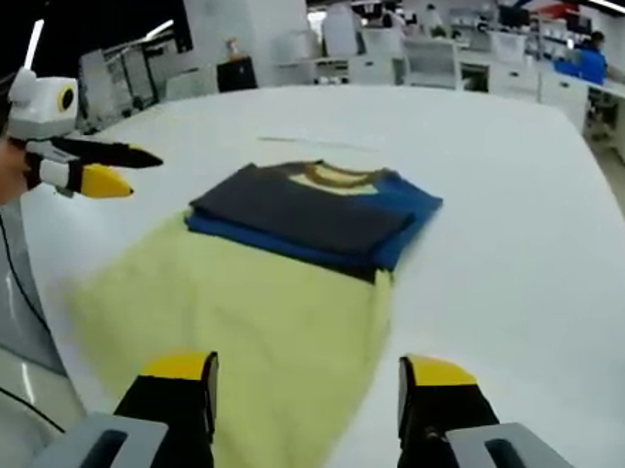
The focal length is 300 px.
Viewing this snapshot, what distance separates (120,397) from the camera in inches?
7.74

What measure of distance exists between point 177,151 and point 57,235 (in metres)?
0.376

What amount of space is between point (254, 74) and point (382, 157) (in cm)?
279.8

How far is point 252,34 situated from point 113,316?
324.9 cm

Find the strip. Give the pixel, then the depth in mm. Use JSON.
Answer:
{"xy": [278, 140], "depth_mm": 638}

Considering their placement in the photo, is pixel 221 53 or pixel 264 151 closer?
pixel 264 151

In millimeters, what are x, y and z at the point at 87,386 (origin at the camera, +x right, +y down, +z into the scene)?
(-212, 153, 204)

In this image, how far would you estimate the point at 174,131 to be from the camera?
91.3 centimetres

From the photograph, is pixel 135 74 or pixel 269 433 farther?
pixel 135 74

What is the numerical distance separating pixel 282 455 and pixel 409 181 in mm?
368

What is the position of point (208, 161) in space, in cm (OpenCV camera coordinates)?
(-22.0, -15.3, 60.3)

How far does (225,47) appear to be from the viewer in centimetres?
287.3

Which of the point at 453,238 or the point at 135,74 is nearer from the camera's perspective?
the point at 453,238

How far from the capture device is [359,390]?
0.188m

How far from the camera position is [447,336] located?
208 mm

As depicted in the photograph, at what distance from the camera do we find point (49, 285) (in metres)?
0.333

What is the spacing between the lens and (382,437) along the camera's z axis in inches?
6.28

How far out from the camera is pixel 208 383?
0.273ft
